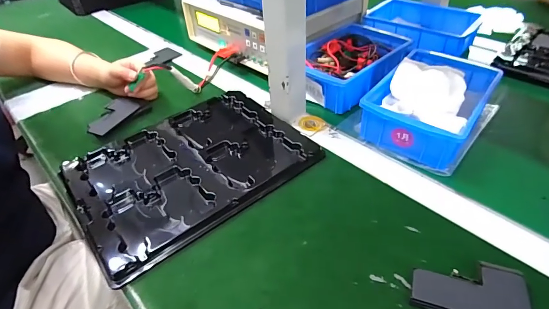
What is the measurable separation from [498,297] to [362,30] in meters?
0.49

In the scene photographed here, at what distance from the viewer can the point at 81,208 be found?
397mm

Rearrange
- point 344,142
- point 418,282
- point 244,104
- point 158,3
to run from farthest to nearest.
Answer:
point 158,3
point 244,104
point 344,142
point 418,282

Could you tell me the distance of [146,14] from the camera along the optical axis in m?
1.03

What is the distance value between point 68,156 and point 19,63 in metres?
0.28

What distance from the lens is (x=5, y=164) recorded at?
0.52m

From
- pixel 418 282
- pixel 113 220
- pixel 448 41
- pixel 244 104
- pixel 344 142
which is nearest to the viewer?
pixel 418 282

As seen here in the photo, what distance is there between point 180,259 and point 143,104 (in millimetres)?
307

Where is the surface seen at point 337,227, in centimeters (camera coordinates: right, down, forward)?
(6.9, 7.9, 36.7)

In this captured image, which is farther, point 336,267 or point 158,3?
point 158,3

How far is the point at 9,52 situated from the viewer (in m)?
0.60

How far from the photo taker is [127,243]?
363 mm

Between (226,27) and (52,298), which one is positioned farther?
(226,27)

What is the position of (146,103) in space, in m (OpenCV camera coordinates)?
(-0.214, -0.086, 0.563)

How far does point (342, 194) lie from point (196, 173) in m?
0.18

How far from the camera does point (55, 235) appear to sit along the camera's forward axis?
63.3 centimetres

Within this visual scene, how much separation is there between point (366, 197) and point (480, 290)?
0.466 feet

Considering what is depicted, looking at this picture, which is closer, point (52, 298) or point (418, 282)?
point (418, 282)

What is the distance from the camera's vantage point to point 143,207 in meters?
0.40

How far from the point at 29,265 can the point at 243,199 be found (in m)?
0.41

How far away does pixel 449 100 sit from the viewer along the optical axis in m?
0.45

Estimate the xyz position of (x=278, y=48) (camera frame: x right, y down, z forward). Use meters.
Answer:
(0.005, -0.138, 0.440)

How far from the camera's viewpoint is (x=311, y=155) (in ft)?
1.45
